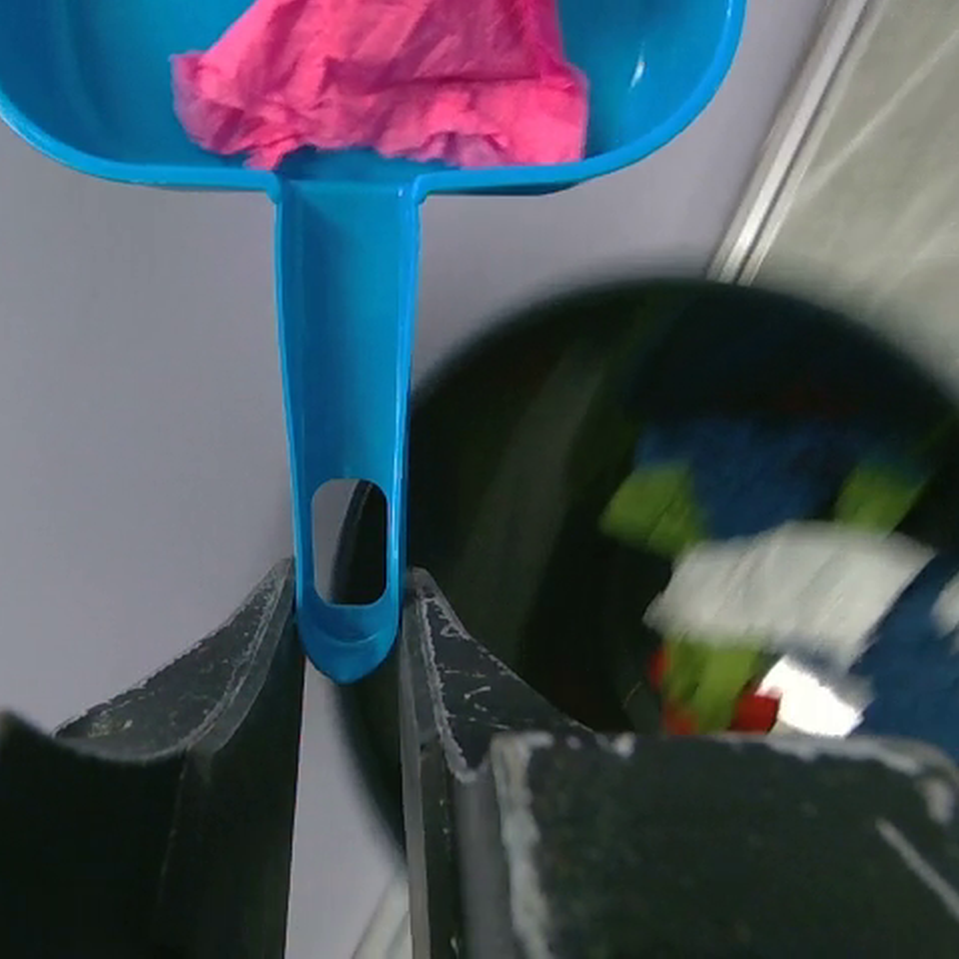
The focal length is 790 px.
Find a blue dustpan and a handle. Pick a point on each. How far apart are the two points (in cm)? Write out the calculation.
Blue dustpan: pixel (71, 69), depth ≈ 12.0 cm
Handle: pixel (347, 233), depth ≈ 11.0 cm
Gap across the image ≈ 5.2 cm
Depth gap = 12.0 − 11.0 = 1.0 cm
Distance = √(gap across the image² + depth gap²) = √(5.2² + 1.0²) = 5.3 cm
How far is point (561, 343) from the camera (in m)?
0.283
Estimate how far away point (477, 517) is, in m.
0.348
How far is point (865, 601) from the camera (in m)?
0.359
